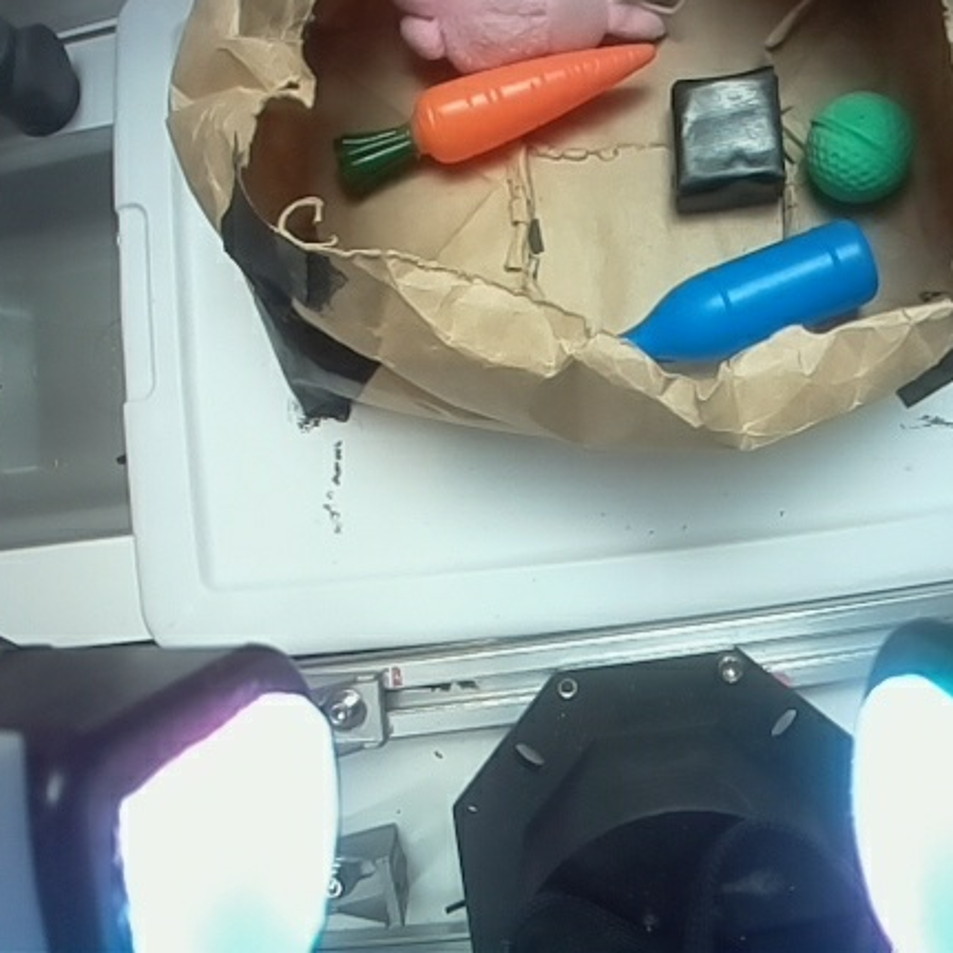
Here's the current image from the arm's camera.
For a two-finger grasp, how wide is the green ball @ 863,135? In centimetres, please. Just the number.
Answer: 4
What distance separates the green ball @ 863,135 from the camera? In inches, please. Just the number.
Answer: 10
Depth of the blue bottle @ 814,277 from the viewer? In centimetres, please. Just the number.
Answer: 26
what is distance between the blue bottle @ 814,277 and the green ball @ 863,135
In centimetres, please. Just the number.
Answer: 6
